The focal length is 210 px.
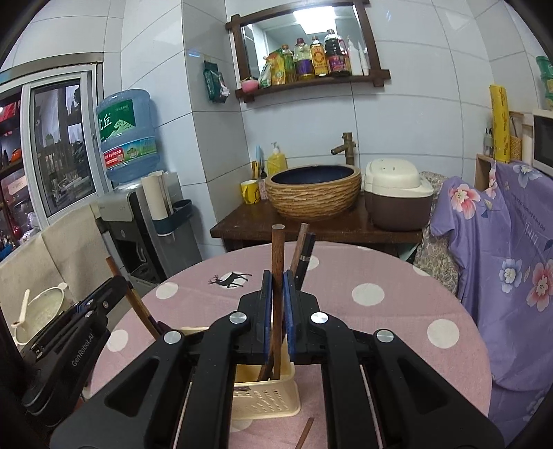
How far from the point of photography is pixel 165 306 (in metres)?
0.44

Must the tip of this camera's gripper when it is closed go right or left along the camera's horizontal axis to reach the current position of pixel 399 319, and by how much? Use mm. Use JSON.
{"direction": "right", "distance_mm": 225}

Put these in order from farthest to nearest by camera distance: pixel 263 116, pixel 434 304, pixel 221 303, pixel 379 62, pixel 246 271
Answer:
pixel 263 116, pixel 379 62, pixel 246 271, pixel 221 303, pixel 434 304

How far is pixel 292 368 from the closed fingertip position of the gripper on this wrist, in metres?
0.09

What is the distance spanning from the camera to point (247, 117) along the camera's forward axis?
3.437 feet

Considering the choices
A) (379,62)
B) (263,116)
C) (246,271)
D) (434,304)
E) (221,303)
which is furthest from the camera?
(263,116)

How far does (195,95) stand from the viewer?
0.70m

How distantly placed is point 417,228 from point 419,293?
11.08 inches

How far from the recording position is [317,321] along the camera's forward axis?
0.244 ft

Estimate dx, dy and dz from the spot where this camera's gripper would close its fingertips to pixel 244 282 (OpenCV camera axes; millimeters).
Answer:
(-81, 109, 375)

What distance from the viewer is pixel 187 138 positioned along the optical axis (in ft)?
2.50

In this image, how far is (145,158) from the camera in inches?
27.87

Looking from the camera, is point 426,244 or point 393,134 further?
point 393,134

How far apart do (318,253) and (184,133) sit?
2.274 ft

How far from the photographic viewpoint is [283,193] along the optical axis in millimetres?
714

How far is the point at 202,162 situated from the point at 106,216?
509mm

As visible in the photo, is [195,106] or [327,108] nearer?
[195,106]

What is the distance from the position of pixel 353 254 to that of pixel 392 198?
19.3 centimetres

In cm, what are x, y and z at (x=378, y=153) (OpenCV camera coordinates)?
(49.7, -33.8, 91.7)

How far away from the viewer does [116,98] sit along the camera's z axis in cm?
53.3

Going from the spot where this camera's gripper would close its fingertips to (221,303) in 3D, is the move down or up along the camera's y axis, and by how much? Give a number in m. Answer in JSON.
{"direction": "down", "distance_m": 0.144}

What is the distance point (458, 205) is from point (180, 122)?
41.68 inches

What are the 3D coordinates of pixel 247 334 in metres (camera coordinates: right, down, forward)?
(-0.011, 0.042, 0.072)

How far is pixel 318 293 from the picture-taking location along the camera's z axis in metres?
0.43

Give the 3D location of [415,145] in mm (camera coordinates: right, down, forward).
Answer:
(675, -377, 832)

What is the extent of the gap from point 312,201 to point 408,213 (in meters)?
0.31

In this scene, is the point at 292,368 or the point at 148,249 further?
the point at 148,249
